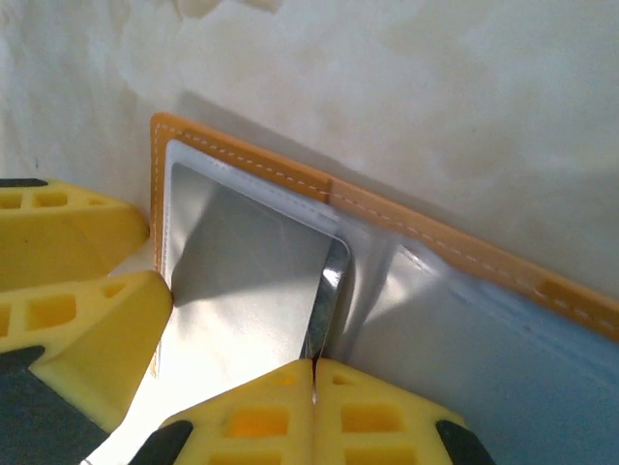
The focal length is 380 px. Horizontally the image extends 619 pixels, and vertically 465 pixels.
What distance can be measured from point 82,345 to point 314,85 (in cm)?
7.8

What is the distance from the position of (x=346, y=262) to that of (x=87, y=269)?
10.2 centimetres

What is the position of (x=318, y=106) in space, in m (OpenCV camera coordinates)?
(0.002, -0.029, 0.084)

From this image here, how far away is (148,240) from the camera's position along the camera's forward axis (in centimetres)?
14.1

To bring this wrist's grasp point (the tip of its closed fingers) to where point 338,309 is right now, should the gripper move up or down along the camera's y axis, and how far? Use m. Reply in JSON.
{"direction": "up", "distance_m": 0.018}

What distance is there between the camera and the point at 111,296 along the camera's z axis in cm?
10.1

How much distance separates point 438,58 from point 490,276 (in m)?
0.04

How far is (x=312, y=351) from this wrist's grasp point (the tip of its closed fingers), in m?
0.008

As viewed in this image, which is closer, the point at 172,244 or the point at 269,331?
the point at 269,331

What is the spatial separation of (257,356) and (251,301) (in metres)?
0.02

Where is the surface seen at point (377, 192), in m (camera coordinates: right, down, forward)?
(0.014, -0.009, 0.080)

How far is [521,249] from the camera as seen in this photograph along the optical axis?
0.215 ft

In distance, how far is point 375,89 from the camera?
7.5 centimetres

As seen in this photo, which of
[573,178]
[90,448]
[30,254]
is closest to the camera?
[573,178]

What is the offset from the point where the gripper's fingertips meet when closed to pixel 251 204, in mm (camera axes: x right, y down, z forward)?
(-16, -44, 8)

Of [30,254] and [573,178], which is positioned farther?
[30,254]

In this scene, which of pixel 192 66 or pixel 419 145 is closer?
pixel 419 145

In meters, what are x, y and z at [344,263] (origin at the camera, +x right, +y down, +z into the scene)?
(0.008, 0.006, 0.087)

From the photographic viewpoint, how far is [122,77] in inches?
5.05

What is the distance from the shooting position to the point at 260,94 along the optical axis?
93mm

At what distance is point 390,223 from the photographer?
0.256 feet

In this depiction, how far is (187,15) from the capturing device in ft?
0.34

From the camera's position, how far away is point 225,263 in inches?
4.45

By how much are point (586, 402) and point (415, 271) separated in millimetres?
35

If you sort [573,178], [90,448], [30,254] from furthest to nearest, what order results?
1. [30,254]
2. [90,448]
3. [573,178]

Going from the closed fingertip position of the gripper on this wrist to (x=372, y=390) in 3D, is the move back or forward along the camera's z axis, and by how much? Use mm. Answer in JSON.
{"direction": "back", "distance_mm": 19}

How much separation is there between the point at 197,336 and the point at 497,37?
12.0 centimetres
